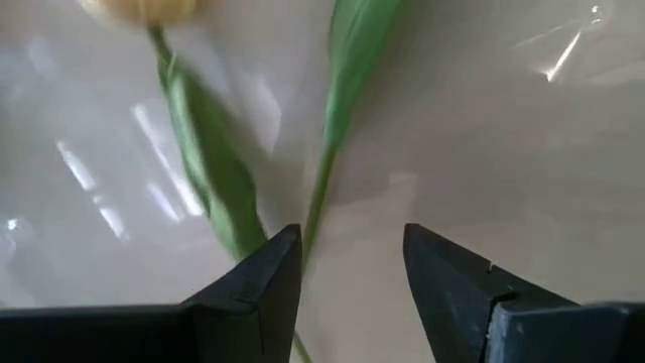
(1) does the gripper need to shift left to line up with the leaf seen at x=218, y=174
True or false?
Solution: true
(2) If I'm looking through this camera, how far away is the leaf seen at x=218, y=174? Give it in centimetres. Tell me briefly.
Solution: Roughly 11.8 cm.
